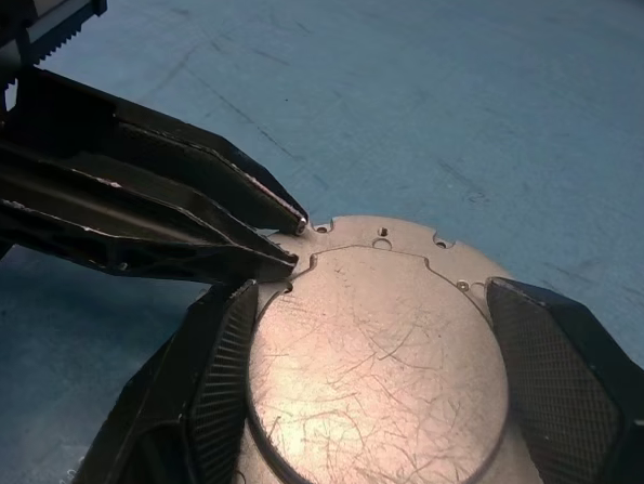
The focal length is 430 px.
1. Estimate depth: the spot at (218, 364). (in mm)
73
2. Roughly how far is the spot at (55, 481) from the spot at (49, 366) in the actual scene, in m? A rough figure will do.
0.03
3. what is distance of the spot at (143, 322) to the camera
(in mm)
123
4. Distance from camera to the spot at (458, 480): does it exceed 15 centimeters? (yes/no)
No.
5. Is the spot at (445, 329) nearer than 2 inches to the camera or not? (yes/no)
No.
